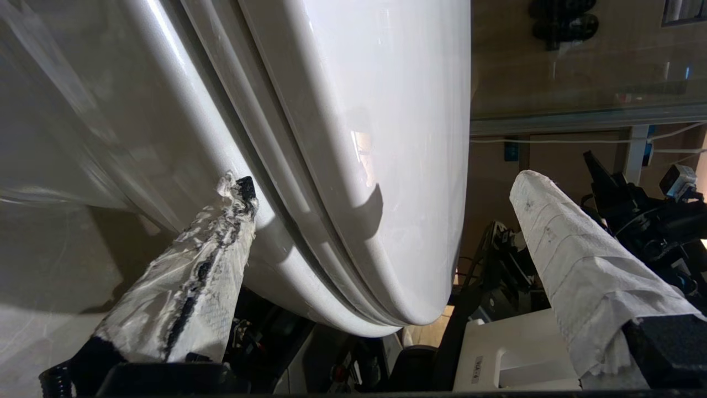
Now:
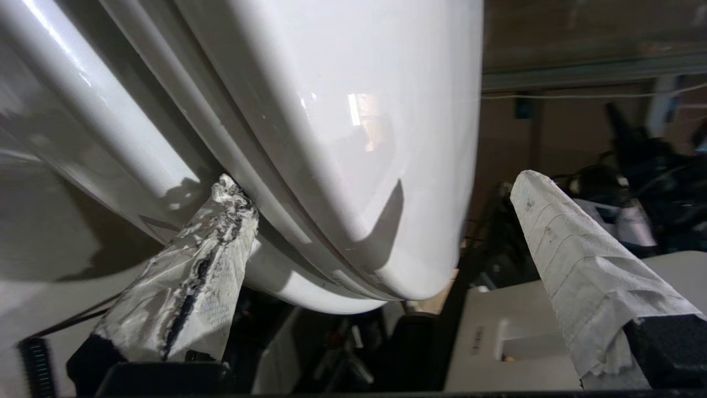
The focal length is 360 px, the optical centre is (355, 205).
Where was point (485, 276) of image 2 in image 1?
[481, 310]
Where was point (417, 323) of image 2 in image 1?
[417, 356]
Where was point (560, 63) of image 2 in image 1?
[544, 111]
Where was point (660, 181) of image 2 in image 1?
[638, 221]
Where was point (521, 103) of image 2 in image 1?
[509, 146]
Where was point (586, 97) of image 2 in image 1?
[569, 142]
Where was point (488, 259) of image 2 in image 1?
[484, 293]
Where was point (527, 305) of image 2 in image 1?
[521, 338]
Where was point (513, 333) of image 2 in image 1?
[510, 363]
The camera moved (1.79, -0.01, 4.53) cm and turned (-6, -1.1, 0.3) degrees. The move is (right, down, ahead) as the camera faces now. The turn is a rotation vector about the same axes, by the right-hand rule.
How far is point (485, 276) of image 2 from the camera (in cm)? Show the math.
Same point in image 1: (481, 310)
Lens distortion: small
Without the rotation = (481, 310) rotated by (6, 1.1, -0.3) degrees = (486, 270)
Parallax in y = 270 − 276 = -6 px, too small to triangulate
Depth by eye ≈ 64.9 cm
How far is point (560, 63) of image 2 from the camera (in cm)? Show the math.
Same point in image 1: (544, 111)
Lens distortion: small
Without the rotation = (544, 111) rotated by (6, 1.1, -0.3) degrees = (559, 67)
Parallax in y = 67 − 63 = 4 px, too small to triangulate
Depth by eye ≈ 128.1 cm
